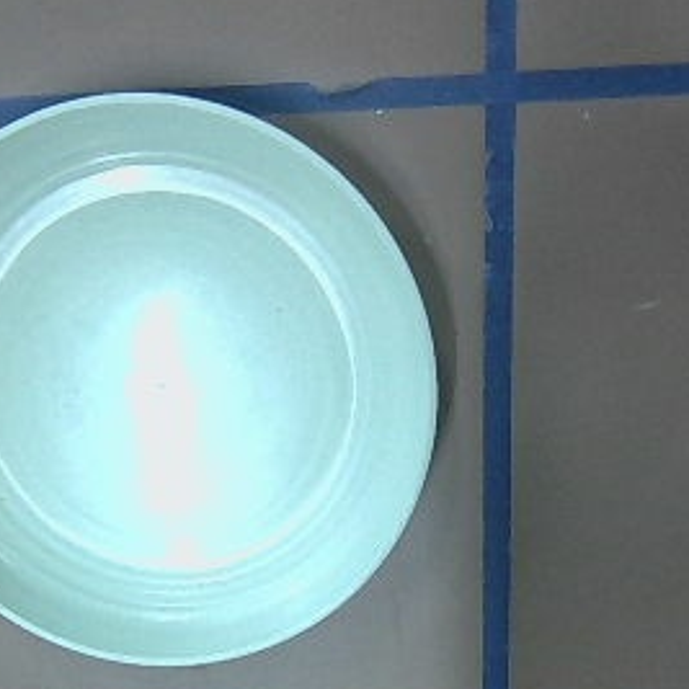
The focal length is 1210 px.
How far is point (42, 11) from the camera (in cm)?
40.4
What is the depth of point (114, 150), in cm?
40.1
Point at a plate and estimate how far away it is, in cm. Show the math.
Position in the image: (153, 378)
Edges: (152, 94), (152, 664)
Apparent size = 664 - 94 = 570 px
Physical size ~ 19.7 cm
Distance from the camera = focal length * physical size / apparent size = 1210 * 19.7 / 570 = 41.8 cm
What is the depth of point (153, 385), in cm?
43.1
